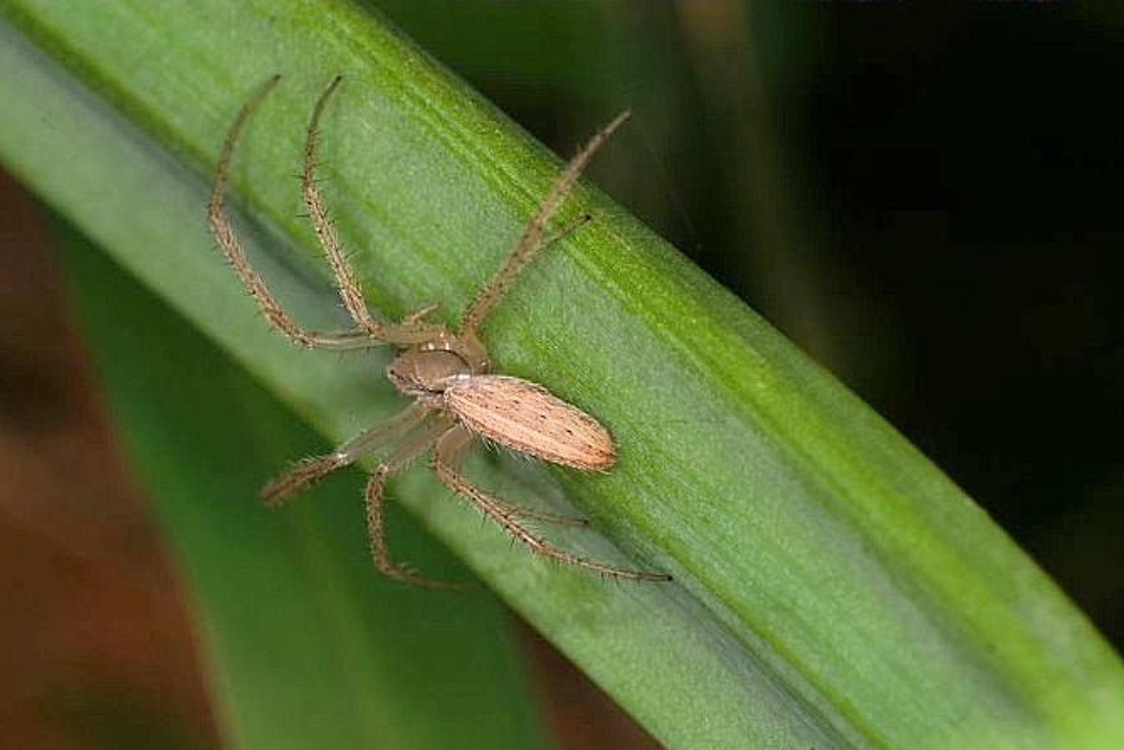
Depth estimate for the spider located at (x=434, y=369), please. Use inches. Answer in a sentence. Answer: The distance from the camera to the spider located at (x=434, y=369) is 3 inches.
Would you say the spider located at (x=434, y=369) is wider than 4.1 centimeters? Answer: No.
